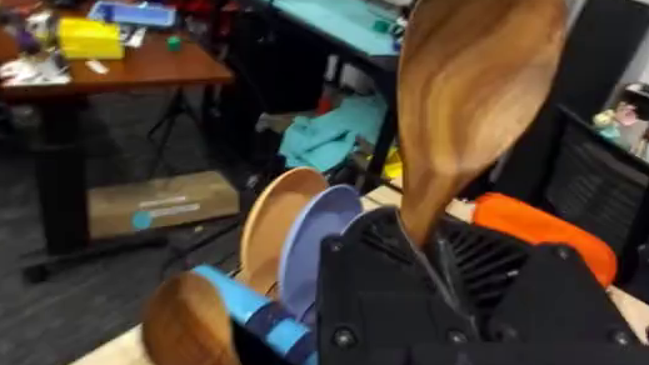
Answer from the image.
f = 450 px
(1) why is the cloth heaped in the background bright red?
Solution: it isn't red, it's teal
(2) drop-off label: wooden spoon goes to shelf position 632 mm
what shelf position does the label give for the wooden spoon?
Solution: 632 mm
(3) What is the direct line distance between the black panel @ [609, 39] and the yellow box @ [90, 36] in m? Roughly is fine. Format: JSON
Solution: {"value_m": 2.1}
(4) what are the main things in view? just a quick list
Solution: wooden spoons, two plates, a desk, a cardboard box, a teal cloth
(5) For this image, determine the depth of the yellow box @ [90, 36]. (in m) Roughly is fine. Format: JSON
Solution: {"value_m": 1.4}
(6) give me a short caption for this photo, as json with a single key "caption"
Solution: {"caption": "a close view of wooden utensils and upright plates in a cluttered workspace"}
(7) Depth reading at the flat cardboard box @ [159, 200] in m? Roughly is fine. Format: JSON
Solution: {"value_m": 1.9}
